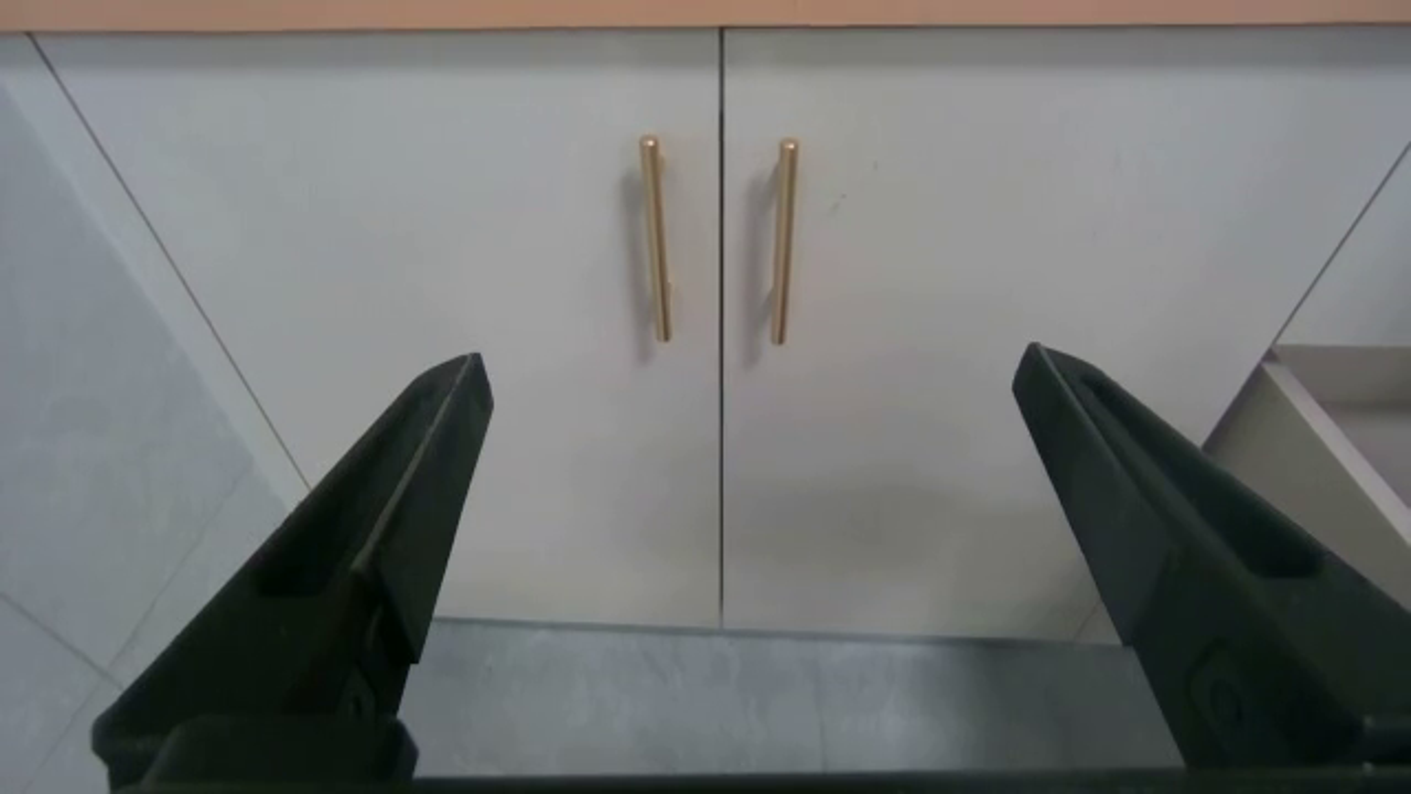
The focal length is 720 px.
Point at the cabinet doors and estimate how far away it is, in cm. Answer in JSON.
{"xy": [735, 444], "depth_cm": 61.5}
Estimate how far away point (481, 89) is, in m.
0.409
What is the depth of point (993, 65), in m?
0.387
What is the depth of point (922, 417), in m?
0.583
